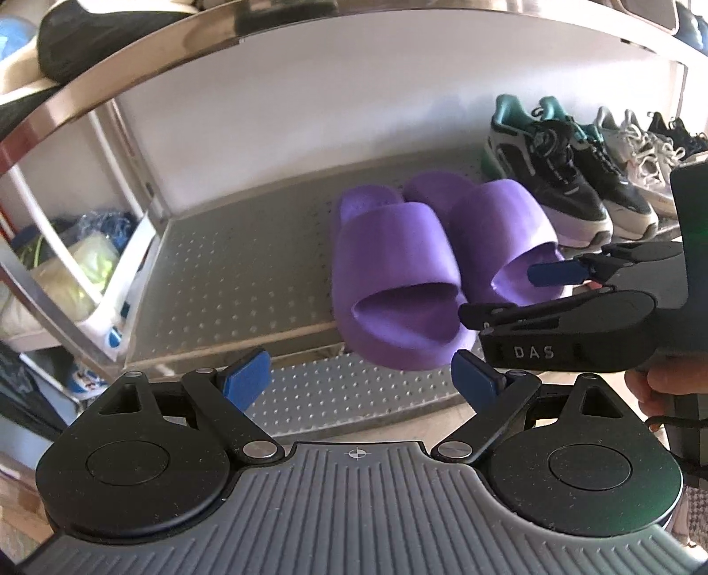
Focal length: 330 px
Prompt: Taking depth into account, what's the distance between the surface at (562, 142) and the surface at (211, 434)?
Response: around 16.6 inches

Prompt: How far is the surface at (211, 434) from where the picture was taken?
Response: around 2.7 inches

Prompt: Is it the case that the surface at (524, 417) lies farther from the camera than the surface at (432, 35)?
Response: no

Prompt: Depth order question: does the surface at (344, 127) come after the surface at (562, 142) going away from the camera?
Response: yes

